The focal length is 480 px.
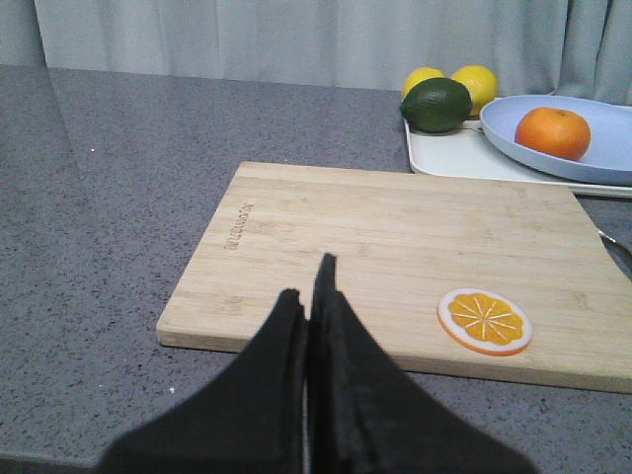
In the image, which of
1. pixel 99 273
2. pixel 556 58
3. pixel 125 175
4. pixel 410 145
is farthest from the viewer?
pixel 556 58

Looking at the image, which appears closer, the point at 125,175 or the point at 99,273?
the point at 99,273

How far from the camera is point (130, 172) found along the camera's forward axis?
51.0 centimetres

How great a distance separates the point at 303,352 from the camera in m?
0.110

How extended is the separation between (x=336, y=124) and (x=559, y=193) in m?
0.289

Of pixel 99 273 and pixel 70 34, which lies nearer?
pixel 99 273

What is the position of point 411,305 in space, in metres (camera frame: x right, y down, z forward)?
(0.064, 0.061, 0.329)

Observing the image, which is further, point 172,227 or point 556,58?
point 556,58

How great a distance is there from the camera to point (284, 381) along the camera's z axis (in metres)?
0.079

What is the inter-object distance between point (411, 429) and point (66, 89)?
0.794 m

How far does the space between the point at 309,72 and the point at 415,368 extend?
58.2cm

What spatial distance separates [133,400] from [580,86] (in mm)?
753

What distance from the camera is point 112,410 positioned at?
0.891 feet

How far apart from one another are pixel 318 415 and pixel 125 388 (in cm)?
22.8

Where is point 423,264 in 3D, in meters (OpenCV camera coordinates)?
(0.081, 0.037, 0.368)

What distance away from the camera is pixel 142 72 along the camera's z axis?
802 mm

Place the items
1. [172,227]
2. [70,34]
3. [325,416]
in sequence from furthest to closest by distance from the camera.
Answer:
[70,34] → [172,227] → [325,416]

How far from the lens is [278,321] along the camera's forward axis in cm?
10.3

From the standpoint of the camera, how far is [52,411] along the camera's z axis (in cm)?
27.0

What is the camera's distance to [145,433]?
6.1 cm

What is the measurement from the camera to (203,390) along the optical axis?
0.074m

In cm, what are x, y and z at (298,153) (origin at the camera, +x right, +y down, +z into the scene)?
(-2.1, -7.2, 56.4)

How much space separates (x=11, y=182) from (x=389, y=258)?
38.2 centimetres
